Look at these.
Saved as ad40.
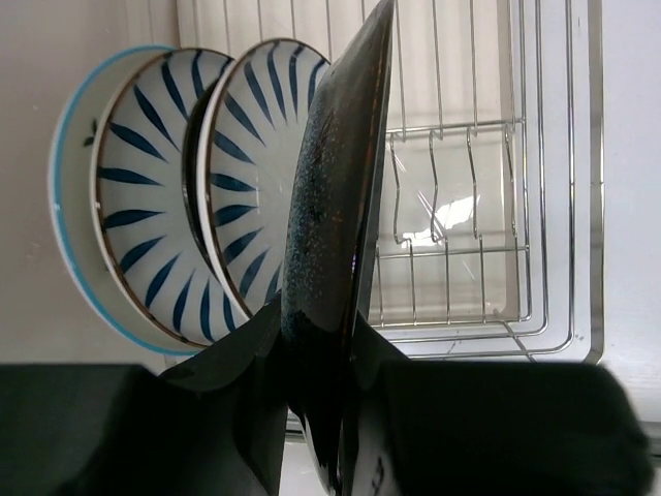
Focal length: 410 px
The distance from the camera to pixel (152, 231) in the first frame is 236 millimetres.
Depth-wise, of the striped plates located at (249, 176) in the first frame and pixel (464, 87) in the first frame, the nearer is the striped plates located at (249, 176) in the first frame.
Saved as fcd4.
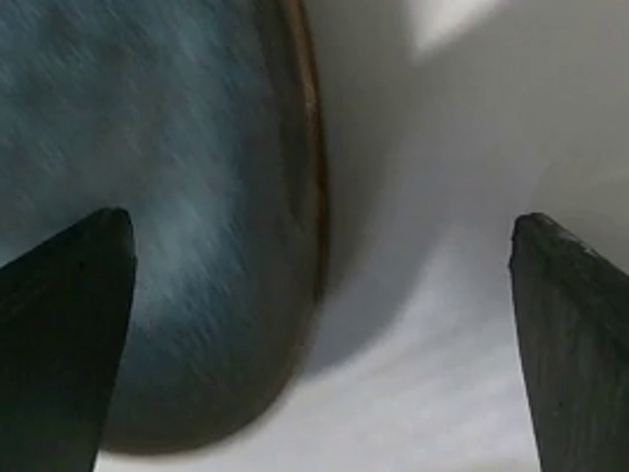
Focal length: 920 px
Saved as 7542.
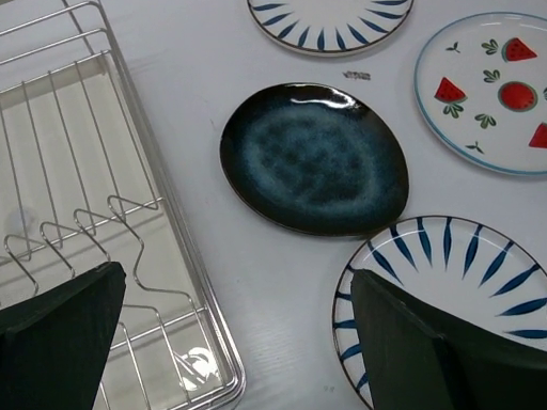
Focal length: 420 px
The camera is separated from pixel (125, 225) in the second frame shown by 148 millimetres.
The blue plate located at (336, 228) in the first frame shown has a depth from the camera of 93 millimetres.
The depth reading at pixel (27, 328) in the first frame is 217 millimetres.
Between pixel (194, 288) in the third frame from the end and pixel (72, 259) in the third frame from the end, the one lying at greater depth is pixel (194, 288) in the third frame from the end.
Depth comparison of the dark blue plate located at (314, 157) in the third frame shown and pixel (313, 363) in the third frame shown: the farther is the dark blue plate located at (314, 157) in the third frame shown.
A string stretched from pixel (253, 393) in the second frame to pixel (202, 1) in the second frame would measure 69 millimetres.
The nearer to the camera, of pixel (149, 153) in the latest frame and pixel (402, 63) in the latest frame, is pixel (149, 153) in the latest frame.
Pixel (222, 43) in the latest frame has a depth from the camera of 514 millimetres.
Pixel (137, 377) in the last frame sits 347 millimetres from the camera.
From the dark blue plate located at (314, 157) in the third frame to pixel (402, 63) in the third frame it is 164 millimetres.
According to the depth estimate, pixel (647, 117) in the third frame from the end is 374 millimetres from the camera.
